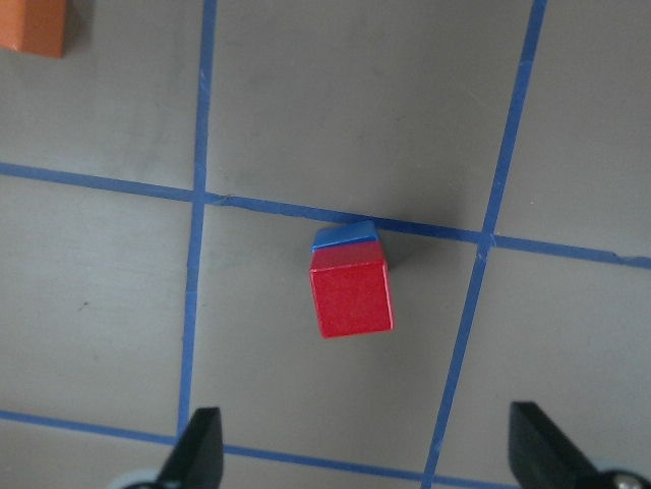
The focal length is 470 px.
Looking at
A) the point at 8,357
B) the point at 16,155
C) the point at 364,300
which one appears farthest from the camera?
the point at 8,357

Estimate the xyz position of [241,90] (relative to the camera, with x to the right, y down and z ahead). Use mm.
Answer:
(-69, -116, 362)

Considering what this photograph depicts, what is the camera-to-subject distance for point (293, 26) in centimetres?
34.8

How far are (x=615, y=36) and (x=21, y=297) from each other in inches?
20.75

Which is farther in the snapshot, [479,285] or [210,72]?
[479,285]

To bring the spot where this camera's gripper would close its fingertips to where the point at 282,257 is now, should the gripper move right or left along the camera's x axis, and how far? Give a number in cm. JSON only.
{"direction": "left", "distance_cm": 5.2}

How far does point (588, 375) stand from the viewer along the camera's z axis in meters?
0.41

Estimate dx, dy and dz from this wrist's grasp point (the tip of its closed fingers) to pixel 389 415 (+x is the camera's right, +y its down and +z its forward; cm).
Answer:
(4.2, 9.9, 27.2)

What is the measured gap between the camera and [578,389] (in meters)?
0.42

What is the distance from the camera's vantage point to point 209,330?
0.42 metres

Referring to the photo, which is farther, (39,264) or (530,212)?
(39,264)

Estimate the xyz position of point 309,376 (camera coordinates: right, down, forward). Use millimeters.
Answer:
(-20, 122, 424)

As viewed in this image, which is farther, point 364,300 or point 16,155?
point 16,155

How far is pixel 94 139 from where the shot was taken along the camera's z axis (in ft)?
1.23

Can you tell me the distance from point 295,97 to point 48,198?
0.732 feet

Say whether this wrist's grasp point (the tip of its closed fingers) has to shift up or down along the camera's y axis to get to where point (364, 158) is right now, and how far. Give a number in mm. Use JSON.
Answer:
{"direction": "up", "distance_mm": 125}

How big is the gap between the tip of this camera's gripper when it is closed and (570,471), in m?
0.07

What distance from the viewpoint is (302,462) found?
0.45 metres

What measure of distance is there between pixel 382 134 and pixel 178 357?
265 mm

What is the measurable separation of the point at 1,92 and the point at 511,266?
1.421ft

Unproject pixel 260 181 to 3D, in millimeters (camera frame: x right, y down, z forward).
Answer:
(-57, -48, 380)

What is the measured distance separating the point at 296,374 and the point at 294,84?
9.79 inches

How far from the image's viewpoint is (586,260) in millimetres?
385

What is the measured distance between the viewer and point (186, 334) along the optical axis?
418 millimetres

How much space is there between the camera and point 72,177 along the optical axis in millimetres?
385

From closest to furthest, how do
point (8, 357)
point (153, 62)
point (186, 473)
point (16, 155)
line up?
point (186, 473), point (153, 62), point (16, 155), point (8, 357)

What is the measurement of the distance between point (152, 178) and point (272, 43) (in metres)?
0.14
